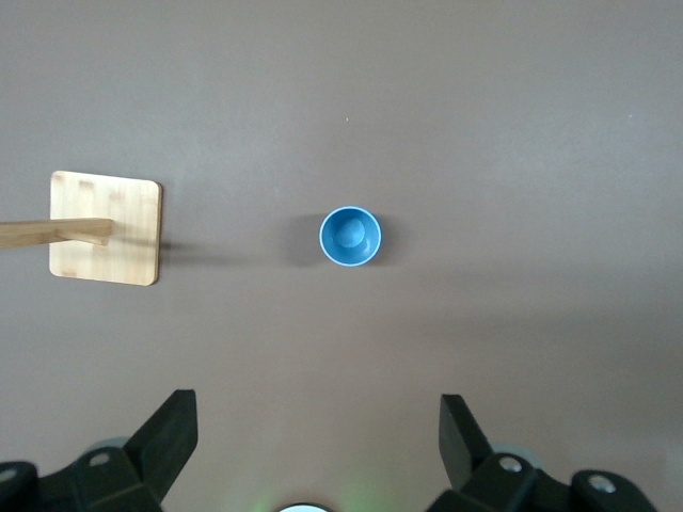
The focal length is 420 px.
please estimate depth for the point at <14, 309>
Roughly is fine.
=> 648 mm
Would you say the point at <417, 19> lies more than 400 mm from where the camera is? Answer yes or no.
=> Yes
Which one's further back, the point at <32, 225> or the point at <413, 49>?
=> The point at <413, 49>
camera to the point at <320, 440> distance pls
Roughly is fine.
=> 687 mm
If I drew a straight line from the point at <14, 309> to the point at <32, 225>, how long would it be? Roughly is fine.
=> 283 mm
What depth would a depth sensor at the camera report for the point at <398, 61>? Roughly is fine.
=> 612 mm
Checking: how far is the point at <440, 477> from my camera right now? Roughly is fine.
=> 700 mm
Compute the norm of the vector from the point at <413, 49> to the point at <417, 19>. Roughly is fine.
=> 43 mm
